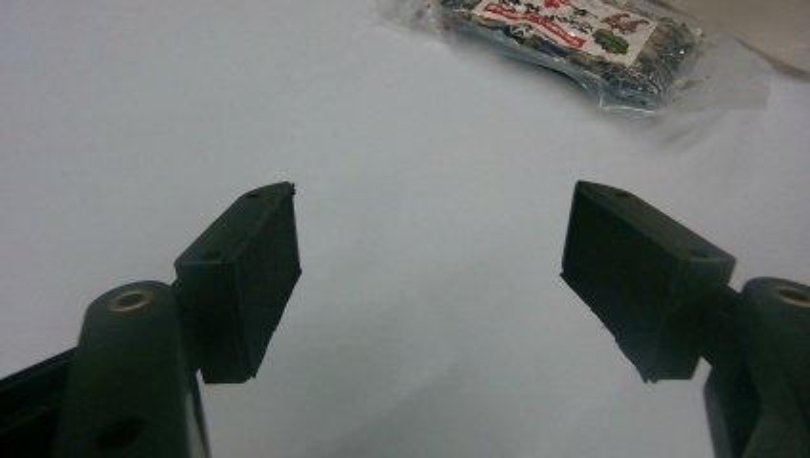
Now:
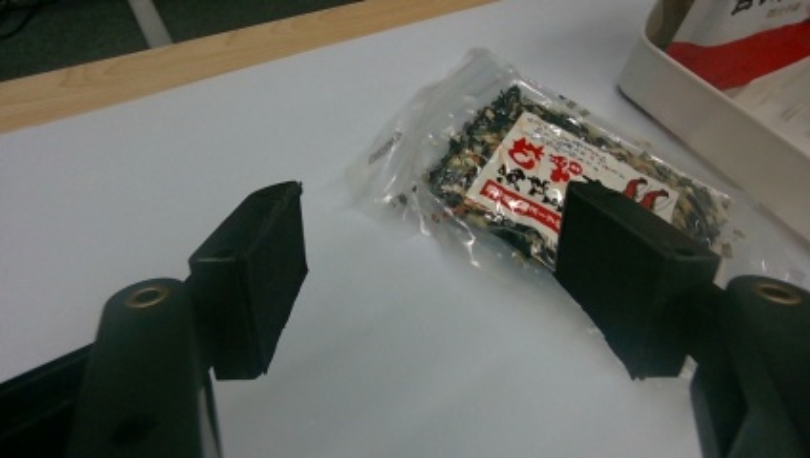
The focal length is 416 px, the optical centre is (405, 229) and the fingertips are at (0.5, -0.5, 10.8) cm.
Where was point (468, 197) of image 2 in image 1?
[474, 12]
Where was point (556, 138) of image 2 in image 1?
out of view
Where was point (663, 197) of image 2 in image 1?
[644, 24]
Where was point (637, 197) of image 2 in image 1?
[618, 23]
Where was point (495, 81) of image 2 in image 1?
out of view
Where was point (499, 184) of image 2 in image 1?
[499, 5]
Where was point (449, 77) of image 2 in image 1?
out of view
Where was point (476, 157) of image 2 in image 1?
out of view
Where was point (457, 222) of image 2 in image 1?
[465, 25]
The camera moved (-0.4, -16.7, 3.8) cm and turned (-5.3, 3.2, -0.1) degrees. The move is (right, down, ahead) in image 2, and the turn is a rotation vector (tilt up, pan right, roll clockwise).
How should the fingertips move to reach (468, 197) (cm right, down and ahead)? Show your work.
Same point in image 1: (474, 12)
Lens distortion: small
Corrected for the turn = (474, 12) rotated by (5.3, -3.2, 0.1) degrees = (454, -37)
Shift in y = -37 - 197 = -234 px
Pixels from centre = -37 - 229 = -266 px
Depth = (focal length * move down - pixels from centre * move ahead) / shift = (416 * (-16.7) - (-266) * 3.8) / (-234) = (-6947.2 - (-1010.8)) / (-234) = -5936.4 / (-234) = 25.4 cm
Right of the camera = (x - centre x) * depth / focal length = (468 - 405) * 25.4 / 416 = 3.8 cm
Down from the camera = (y - centre y) * depth / focal length = (197 - 229) * 25.4 / 416 = -2.0 cm
From the fingertips = (right, down, depth) - fingertips = (3.8, -2.0, 25.4) - (0.5, -0.5, 10.8) = (3.3, -1.5, 14.6) cm
Would closing now pinch that exact spot? no
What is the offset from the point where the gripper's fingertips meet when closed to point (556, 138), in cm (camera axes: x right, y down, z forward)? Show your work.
Same point in image 1: out of view, so can't triangulate
Depth by eye ~ 28.9 cm
Right of the camera = (x - centre x) * depth / focal length = (556 - 405) * 28.9 / 416 = 10.5 cm
Down from the camera = (y - centre y) * depth / focal length = (138 - 229) * 28.9 / 416 = -6.3 cm
From the fingertips = (right, down, depth) - fingertips = (10.5, -6.3, 28.9) - (0.5, -0.5, 10.8) = (10.0, -5.8, 18.1) cm
Would closing now pinch that exact spot? no
